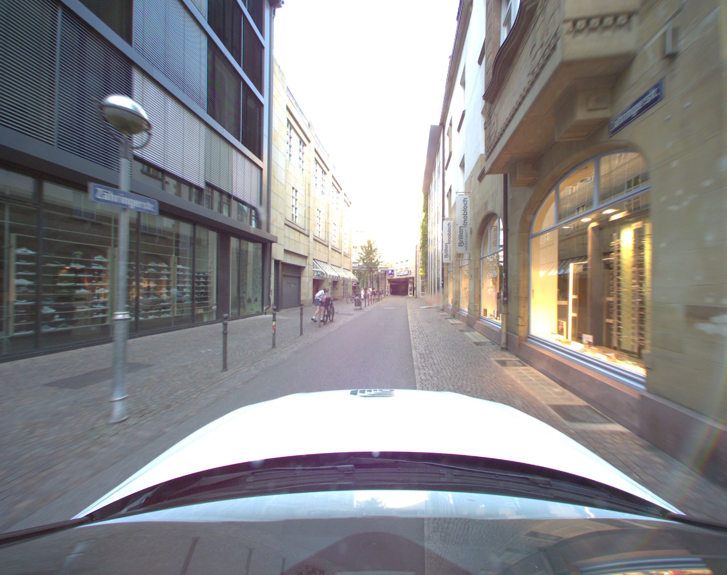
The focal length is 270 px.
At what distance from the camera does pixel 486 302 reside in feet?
31.8

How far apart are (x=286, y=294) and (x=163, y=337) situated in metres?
11.2

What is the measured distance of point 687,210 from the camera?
2299mm

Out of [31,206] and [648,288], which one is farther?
[31,206]

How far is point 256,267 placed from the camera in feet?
47.8

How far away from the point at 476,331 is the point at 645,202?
685cm

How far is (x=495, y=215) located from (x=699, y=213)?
6.00 meters

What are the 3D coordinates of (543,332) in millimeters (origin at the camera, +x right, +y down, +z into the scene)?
(3752, 985, 5826)

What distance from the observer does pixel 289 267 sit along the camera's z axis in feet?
62.8

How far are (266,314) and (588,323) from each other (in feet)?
45.0

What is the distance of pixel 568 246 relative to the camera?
1025 cm

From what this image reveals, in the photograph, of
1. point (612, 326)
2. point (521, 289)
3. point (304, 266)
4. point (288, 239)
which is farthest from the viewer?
point (304, 266)

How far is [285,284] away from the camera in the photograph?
742 inches

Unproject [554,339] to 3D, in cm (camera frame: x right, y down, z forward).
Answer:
(348, 100, 509)

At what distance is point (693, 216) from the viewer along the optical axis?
2253 mm

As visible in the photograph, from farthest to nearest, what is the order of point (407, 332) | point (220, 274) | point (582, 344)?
point (220, 274), point (407, 332), point (582, 344)

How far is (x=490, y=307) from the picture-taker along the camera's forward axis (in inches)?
381

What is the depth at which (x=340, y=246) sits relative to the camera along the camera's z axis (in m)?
31.6

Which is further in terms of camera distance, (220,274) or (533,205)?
(220,274)

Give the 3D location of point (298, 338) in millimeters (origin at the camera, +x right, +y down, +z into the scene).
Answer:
(-2132, 1584, 8253)

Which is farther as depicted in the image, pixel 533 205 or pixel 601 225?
pixel 533 205

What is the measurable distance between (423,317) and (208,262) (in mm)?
9966

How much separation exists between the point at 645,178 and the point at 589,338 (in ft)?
8.43
